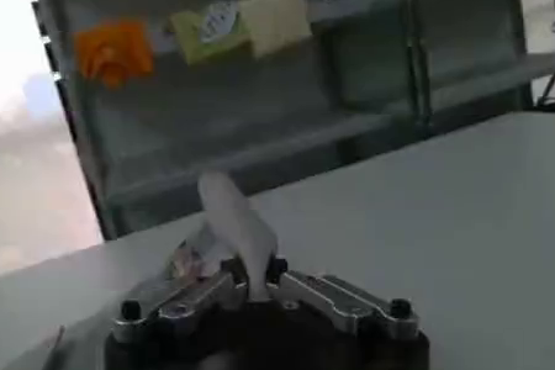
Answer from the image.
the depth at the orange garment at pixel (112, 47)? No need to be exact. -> ~40 in
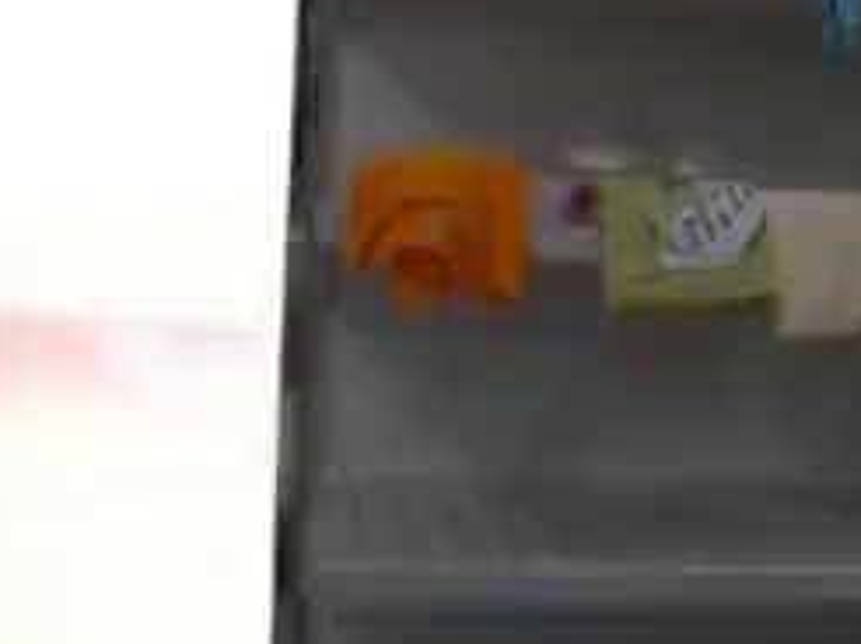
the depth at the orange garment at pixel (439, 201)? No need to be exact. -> ~45 in
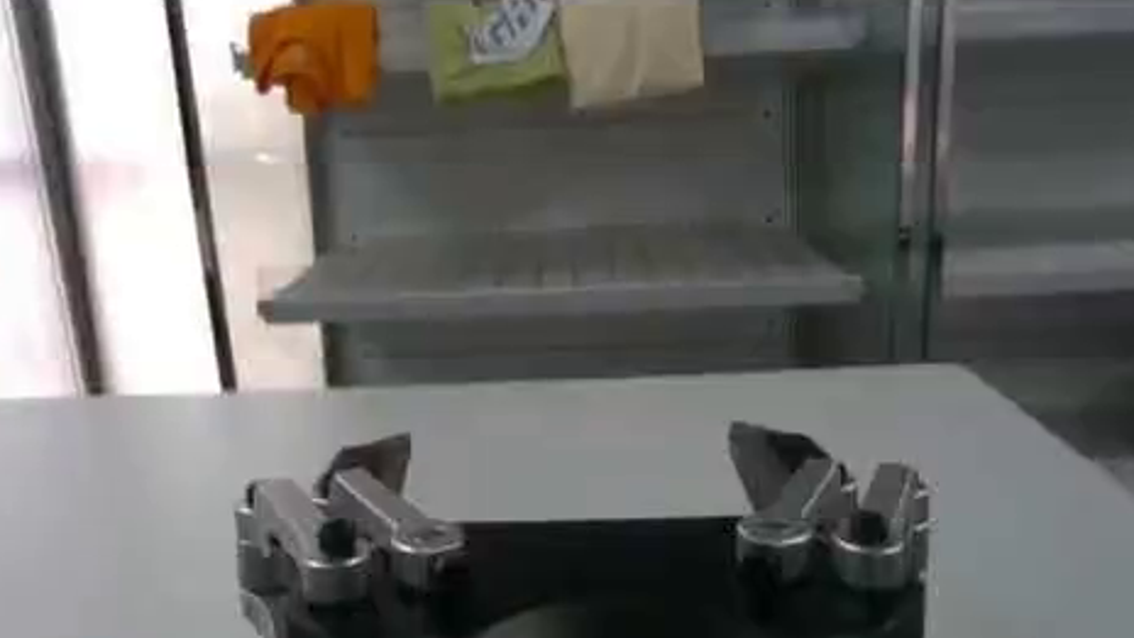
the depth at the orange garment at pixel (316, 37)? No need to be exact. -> ~43 in
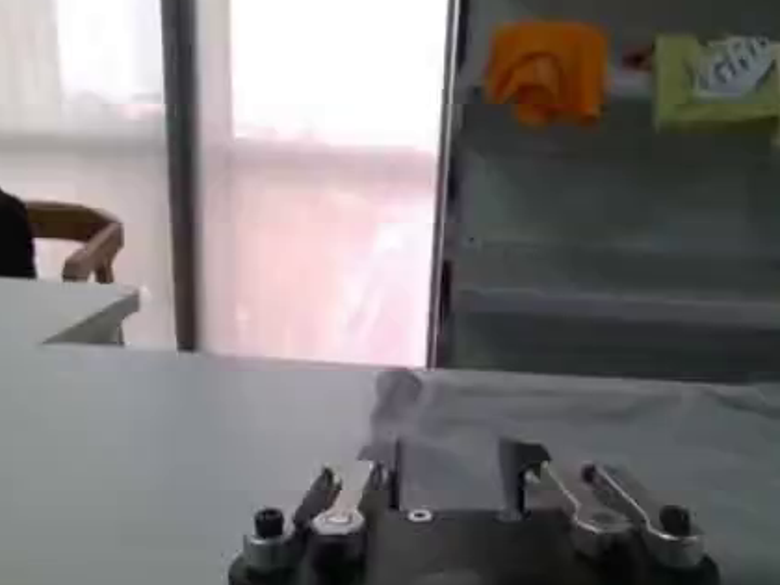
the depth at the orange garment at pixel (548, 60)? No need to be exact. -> ~36 in
